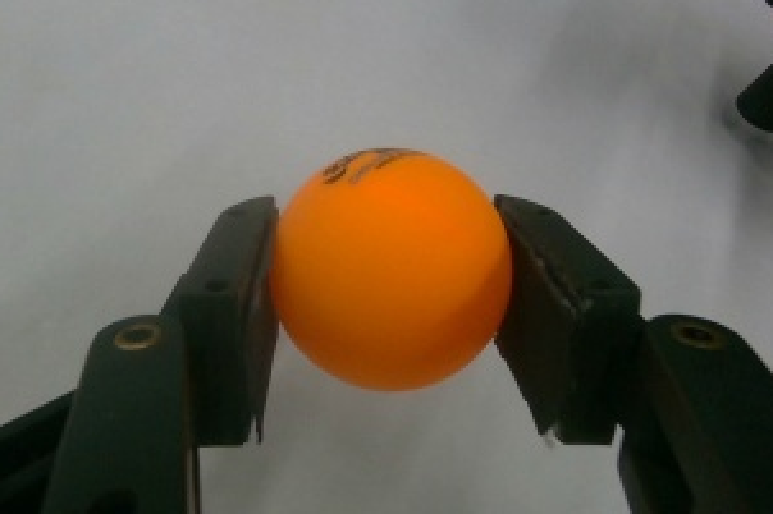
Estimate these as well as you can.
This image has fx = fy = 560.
Planning a pinch grasp: is the orange ball narrower than the 2 cm finger gap? Return a boolean. Answer: false
What distance is the orange ball from the camera at (centimeters)? Answer: 7.1 cm
